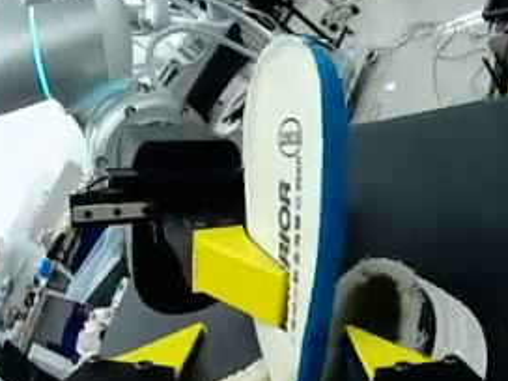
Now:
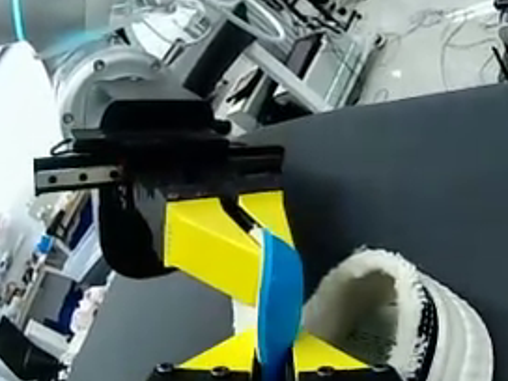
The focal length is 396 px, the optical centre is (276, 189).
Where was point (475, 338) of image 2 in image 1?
[468, 332]
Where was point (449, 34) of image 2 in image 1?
[440, 46]
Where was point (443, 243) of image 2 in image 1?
[437, 248]
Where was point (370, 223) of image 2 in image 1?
[375, 234]
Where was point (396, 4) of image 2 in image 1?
[387, 18]
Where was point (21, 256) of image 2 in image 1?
[22, 280]
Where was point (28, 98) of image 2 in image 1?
[28, 123]
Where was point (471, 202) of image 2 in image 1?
[461, 210]
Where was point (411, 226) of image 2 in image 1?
[408, 235]
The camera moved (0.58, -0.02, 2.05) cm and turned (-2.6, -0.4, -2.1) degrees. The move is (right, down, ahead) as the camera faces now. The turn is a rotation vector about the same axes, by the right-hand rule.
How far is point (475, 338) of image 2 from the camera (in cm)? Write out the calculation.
Match in image 1: (468, 332)
Lens distortion: too large to triangulate
Depth ≈ 10.7 cm
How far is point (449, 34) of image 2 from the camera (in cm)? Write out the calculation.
Match in image 1: (440, 46)
Lens distortion: too large to triangulate
Depth ≈ 152.8 cm
